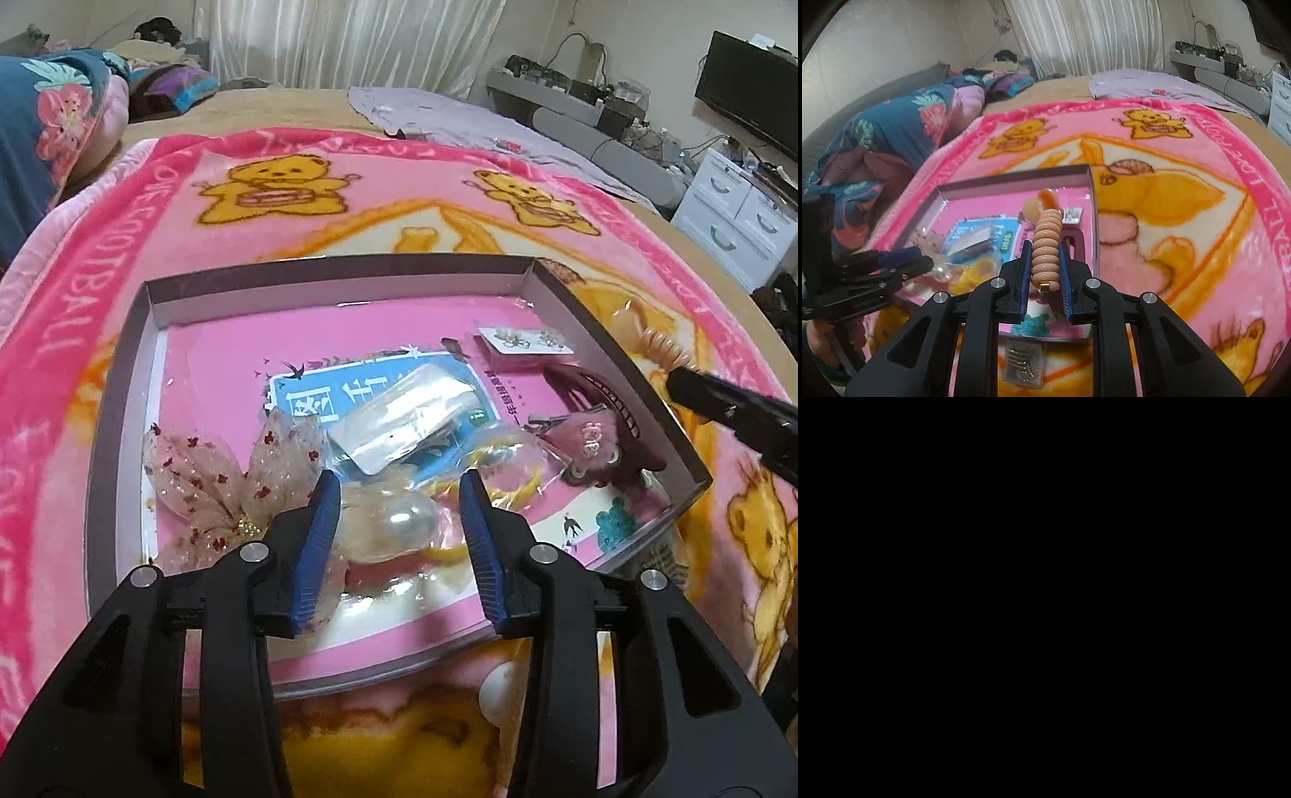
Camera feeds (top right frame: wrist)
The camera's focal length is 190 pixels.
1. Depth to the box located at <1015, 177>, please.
30.0 cm
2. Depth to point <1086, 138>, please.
40.3 cm
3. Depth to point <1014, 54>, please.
202.9 cm
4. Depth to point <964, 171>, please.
43.5 cm
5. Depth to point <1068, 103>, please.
59.6 cm
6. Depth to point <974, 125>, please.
64.6 cm
